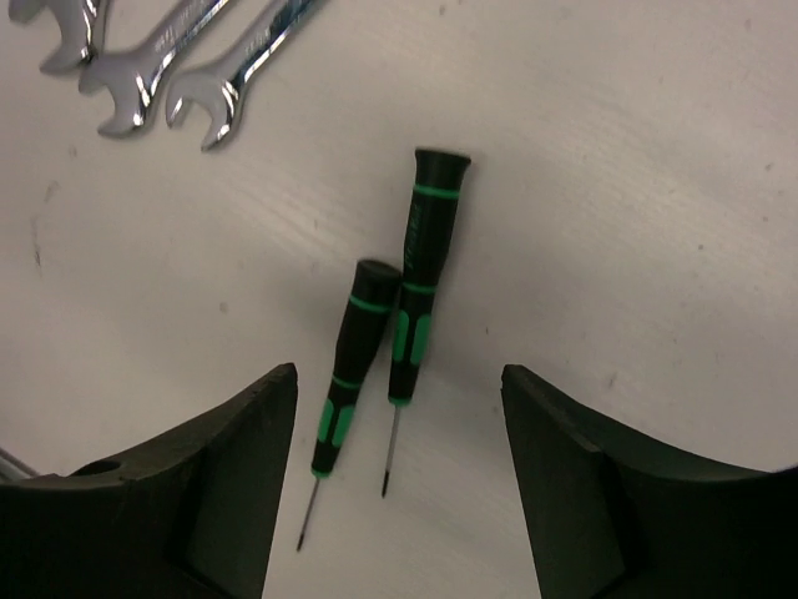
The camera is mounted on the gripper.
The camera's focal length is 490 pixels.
If a bug swapped left and right in a detector, which object would it wrongly call the left one, the screwdriver near (x=375, y=287) or the silver wrench near (x=81, y=18)?
the screwdriver
Setting something down next to the screwdriver near (x=375, y=287) but not between the silver wrench near (x=81, y=18) and the screwdriver near (x=375, y=287), which side of the screwdriver near (x=375, y=287) should it go, left or right?
right
